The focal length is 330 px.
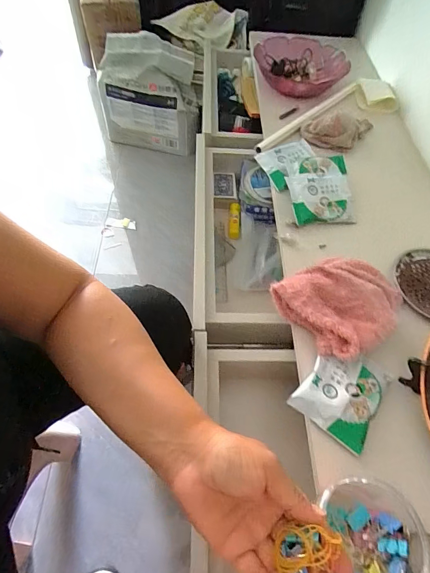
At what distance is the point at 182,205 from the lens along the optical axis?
1169 millimetres

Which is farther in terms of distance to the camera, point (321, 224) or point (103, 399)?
point (321, 224)

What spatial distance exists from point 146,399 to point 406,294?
457 millimetres

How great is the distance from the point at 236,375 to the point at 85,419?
43.0cm

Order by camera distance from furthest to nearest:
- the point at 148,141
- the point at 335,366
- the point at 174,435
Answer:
1. the point at 148,141
2. the point at 335,366
3. the point at 174,435

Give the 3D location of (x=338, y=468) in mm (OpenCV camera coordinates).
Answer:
(147, 218, 396)

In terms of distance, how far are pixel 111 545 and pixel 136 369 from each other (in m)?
0.614

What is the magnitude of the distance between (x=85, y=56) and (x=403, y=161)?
141.0 centimetres

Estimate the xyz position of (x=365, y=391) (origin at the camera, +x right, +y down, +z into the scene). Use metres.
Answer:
(0.189, 0.132, 0.417)

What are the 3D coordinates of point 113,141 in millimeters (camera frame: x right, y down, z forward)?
(-423, -608, 1382)

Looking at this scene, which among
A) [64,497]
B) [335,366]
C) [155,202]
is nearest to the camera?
[335,366]

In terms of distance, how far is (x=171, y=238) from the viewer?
111.5cm

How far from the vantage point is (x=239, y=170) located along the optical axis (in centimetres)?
78.5

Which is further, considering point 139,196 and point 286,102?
point 139,196

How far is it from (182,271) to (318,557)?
0.882 meters

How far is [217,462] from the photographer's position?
0.839ft

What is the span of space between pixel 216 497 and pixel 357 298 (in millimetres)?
317

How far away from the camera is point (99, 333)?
308 mm

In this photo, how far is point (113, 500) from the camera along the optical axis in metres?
0.711

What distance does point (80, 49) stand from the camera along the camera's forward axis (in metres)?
1.438

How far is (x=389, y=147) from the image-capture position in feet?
2.871

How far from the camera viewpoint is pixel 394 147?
34.59 inches

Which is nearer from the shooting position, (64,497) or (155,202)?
(64,497)
